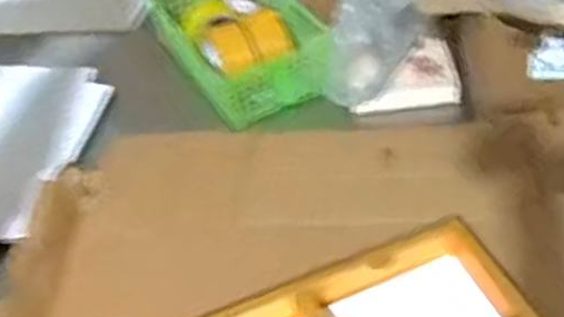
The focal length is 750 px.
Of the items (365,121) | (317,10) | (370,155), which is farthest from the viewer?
(317,10)

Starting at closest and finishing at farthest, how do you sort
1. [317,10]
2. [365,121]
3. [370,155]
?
[370,155]
[365,121]
[317,10]

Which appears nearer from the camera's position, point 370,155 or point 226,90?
point 370,155

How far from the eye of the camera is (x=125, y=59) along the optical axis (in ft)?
4.33

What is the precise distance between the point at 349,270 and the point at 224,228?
233mm

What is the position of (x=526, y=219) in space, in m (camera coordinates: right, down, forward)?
(0.292, 0.072, 0.861)

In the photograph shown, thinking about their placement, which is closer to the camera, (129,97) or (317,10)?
(129,97)

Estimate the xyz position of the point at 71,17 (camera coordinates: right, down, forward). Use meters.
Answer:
(-0.423, -0.287, 1.693)

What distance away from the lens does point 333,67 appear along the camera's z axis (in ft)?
3.81

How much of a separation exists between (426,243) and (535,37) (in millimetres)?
386

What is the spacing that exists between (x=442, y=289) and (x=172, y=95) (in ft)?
2.15

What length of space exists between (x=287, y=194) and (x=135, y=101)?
0.39 meters

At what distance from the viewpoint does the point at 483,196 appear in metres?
0.89

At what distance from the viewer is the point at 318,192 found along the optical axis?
96.2cm

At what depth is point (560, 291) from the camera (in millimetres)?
785

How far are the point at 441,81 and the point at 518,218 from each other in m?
0.36

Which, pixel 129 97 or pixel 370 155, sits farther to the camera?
pixel 129 97

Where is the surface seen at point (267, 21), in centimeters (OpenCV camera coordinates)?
(-1.6, -20.9, 120.4)

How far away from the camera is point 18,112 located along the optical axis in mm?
1330

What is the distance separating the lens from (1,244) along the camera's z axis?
105.3cm

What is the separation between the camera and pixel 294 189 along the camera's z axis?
972mm

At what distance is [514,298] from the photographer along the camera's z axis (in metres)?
0.71

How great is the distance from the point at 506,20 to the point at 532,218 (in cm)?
27.7
